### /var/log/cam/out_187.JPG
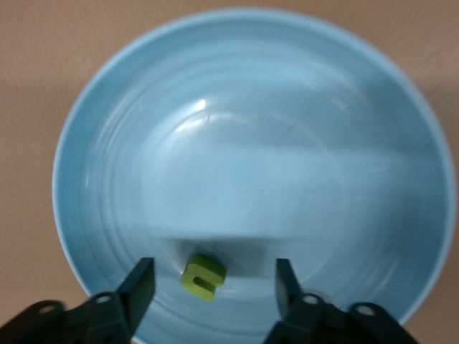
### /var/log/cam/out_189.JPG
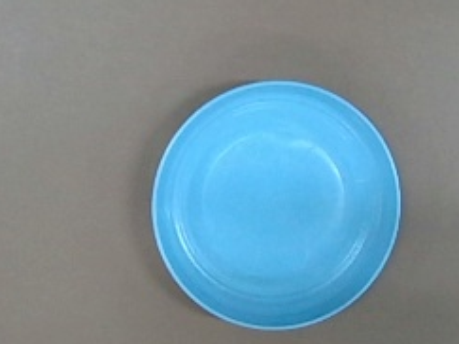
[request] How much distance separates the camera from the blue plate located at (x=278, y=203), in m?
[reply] 0.60 metres
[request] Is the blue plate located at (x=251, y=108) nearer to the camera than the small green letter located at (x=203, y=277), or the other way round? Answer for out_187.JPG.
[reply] the blue plate
